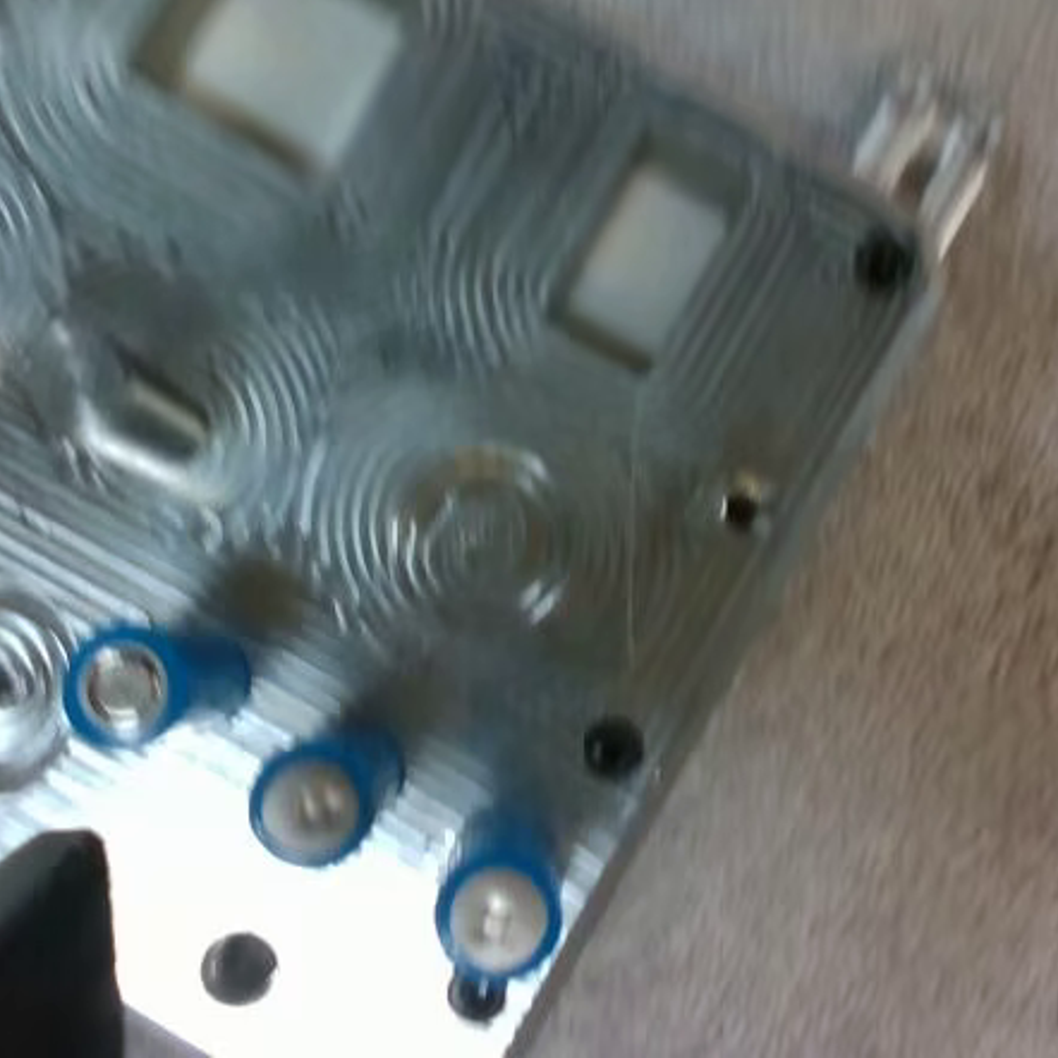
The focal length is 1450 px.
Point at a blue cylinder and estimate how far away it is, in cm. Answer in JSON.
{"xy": [319, 795], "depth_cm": 20.7}
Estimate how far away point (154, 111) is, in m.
0.26
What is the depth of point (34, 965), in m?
0.09
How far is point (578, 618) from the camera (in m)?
0.25
